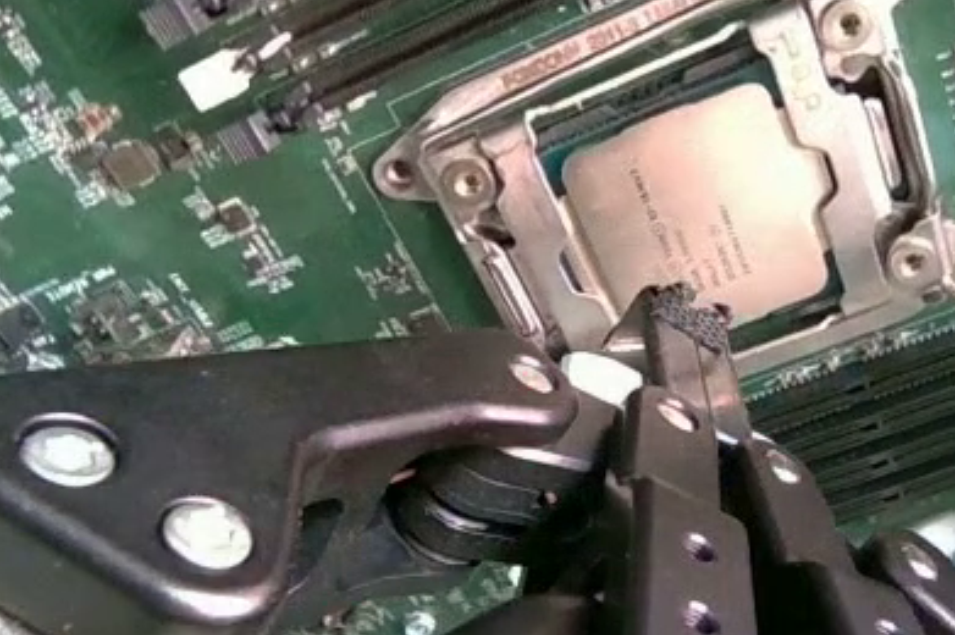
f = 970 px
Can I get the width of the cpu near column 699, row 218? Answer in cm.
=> approximately 4.4 centimetres
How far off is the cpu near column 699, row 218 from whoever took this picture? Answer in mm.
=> approximately 173 millimetres
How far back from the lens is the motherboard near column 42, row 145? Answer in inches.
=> approximately 6.8 inches
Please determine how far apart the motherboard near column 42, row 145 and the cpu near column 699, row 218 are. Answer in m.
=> approximately 0.120 metres
